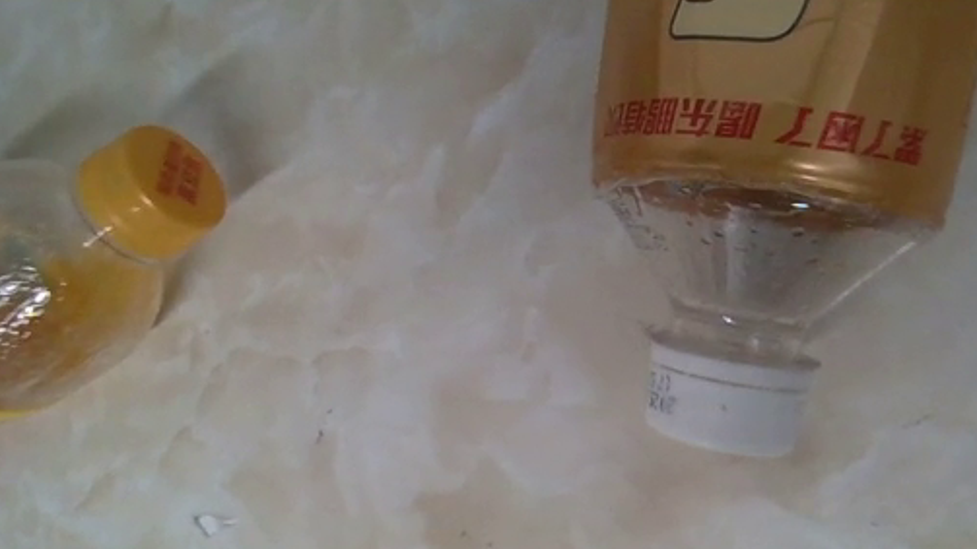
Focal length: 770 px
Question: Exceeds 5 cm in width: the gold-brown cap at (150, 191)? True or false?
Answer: False

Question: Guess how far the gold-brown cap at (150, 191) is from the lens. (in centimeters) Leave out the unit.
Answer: 18.0

